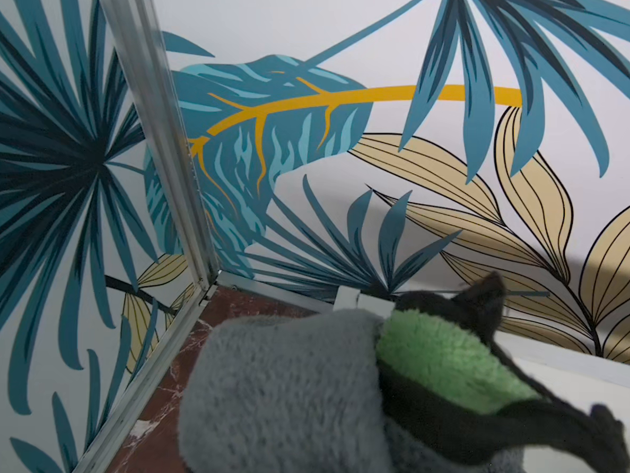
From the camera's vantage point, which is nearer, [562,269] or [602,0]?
[602,0]

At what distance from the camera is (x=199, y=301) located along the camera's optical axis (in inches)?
24.25

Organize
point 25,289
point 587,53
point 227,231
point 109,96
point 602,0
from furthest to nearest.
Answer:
point 227,231, point 109,96, point 25,289, point 587,53, point 602,0

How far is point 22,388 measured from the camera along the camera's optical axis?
392 millimetres

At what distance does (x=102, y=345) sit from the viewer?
0.485m

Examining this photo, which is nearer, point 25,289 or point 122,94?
point 25,289

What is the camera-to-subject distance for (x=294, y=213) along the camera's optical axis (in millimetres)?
504

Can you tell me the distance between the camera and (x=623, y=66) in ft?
0.867

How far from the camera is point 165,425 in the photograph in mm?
484

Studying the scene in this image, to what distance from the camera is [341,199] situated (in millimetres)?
460

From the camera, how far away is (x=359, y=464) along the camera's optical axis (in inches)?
2.40

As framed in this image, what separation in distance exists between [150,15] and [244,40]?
0.315 feet

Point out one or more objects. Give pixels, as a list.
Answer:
- cloth [307, 403]

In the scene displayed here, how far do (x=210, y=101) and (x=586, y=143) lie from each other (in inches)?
15.92

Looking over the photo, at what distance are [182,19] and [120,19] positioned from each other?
5.5cm

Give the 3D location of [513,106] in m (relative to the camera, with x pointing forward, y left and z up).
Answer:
(0.315, -0.189, 0.116)

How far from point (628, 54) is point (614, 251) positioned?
0.710 feet

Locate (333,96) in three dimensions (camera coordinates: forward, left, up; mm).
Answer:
(370, -22, 138)
